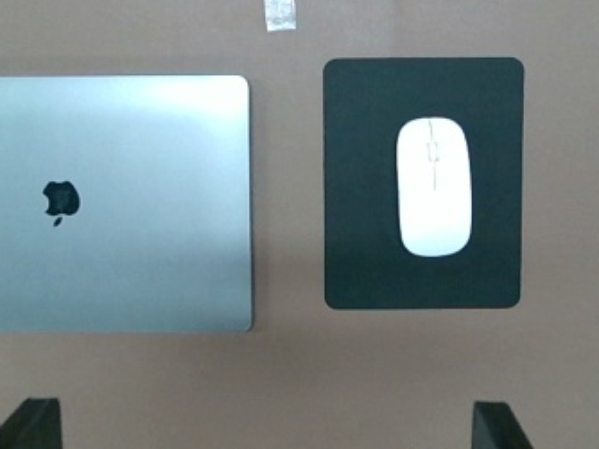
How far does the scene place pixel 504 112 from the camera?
21.87 inches

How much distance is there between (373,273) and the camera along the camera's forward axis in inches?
22.95

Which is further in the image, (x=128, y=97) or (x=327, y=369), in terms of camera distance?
(x=327, y=369)

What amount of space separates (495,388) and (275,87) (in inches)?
12.32

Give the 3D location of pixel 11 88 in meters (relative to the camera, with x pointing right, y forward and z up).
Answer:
(-0.232, 0.554, 0.109)

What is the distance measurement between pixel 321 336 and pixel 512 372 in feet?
0.53

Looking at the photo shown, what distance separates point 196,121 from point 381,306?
215mm

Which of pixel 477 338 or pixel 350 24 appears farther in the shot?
pixel 477 338

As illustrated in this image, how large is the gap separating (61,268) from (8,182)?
83 millimetres

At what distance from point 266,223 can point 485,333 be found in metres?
0.20

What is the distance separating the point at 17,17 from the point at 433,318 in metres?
0.42

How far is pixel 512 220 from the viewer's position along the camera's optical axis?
0.57m

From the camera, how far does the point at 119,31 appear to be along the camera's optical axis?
0.55 m

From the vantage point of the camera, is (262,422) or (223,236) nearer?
(223,236)

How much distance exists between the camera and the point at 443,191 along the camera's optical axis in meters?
0.57

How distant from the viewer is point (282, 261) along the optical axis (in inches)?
22.97

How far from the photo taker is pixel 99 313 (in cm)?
58.5

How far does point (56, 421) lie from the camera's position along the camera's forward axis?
0.17 m

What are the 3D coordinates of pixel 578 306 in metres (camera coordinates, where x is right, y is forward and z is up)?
(0.232, 0.583, -0.067)

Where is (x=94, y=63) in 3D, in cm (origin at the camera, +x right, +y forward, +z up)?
(-16.7, 55.9, 13.1)

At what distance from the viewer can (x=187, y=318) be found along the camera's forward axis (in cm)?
58.3
